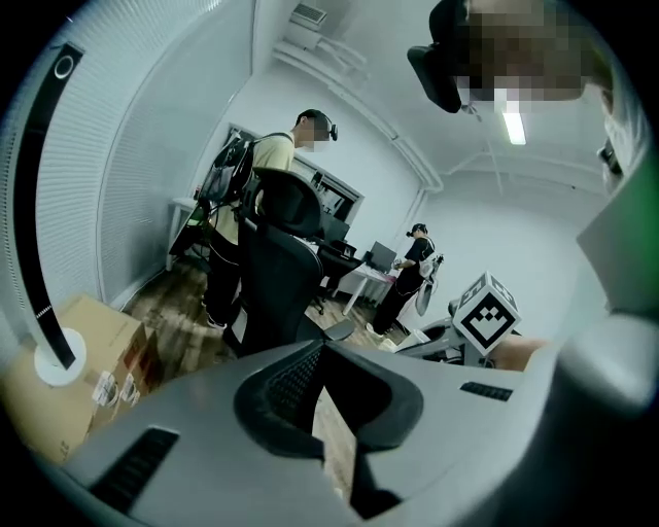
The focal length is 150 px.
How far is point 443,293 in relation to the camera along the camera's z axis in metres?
2.29

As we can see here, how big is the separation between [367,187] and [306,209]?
7.862 ft

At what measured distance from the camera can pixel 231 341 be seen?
2.144ft

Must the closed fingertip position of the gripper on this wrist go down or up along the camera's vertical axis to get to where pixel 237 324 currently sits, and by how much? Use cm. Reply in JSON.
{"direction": "down", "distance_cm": 21.9}

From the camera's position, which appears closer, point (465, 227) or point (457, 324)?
point (457, 324)

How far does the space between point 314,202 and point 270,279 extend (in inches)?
10.23

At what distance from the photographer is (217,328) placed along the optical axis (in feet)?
3.50

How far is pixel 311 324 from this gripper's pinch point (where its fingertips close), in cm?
99.9

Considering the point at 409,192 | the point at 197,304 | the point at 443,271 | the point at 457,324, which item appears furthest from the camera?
the point at 409,192

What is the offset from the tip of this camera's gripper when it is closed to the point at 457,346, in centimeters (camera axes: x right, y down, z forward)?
(16.2, 5.3, 4.2)

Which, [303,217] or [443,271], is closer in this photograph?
[303,217]

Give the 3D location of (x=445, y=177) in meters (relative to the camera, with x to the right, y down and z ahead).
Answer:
(2.586, -1.913, 2.638)

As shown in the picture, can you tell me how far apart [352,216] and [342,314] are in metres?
1.63

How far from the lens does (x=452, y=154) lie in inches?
84.69

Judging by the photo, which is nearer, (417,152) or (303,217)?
(303,217)

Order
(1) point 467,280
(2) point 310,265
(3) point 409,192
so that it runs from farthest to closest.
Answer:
1. (3) point 409,192
2. (1) point 467,280
3. (2) point 310,265

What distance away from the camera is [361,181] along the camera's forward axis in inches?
91.00

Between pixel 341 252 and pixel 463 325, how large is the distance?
1.45 metres

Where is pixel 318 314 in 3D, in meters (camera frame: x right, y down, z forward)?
(-0.116, 0.684, 2.062)

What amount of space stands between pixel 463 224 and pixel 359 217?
6.349 feet

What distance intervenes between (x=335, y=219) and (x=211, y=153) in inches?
73.28

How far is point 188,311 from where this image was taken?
1.03 meters

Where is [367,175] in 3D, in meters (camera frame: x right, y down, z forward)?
(0.656, -1.469, 2.295)

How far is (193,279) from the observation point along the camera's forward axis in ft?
4.55

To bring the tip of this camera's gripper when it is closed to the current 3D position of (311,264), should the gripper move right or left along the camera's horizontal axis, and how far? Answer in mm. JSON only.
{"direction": "left", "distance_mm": 45}

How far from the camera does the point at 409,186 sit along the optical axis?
267.5 cm

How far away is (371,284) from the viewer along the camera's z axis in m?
3.21
